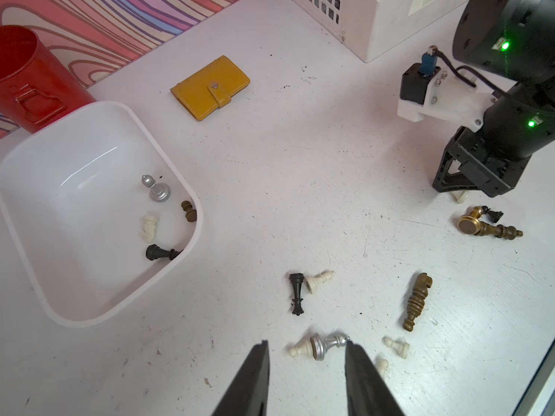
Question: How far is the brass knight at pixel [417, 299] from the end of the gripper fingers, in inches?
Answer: 8.7 in

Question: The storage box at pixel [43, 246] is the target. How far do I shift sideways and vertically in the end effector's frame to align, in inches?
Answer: 11.2 in left, then 2.4 in down

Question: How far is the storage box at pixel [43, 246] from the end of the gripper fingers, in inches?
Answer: 13.2 in

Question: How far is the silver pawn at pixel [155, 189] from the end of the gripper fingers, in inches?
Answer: 12.3 in

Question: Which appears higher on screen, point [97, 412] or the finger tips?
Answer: the finger tips

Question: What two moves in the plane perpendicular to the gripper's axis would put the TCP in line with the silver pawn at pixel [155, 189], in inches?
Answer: 7.7 in left, then 1.1 in down

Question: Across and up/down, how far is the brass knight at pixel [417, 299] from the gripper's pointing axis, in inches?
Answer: 4.9 in right, then 4.4 in down

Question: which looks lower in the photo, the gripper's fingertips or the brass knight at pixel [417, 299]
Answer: the gripper's fingertips

